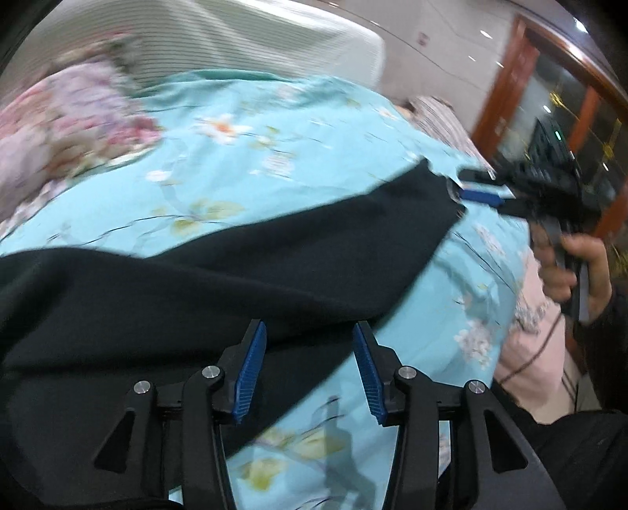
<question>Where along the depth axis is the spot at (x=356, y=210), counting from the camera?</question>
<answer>around 26.1 cm</answer>
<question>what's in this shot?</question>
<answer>A wrist or gripper camera view of black fabric spread over a light blue floral cover, with a hand holding a black gripper device at the right and two blue-tipped jaws in the foreground.</answer>
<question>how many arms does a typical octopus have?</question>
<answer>Eight</answer>
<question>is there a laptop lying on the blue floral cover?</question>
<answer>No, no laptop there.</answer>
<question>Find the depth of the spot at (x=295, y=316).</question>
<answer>around 16.4 cm</answer>
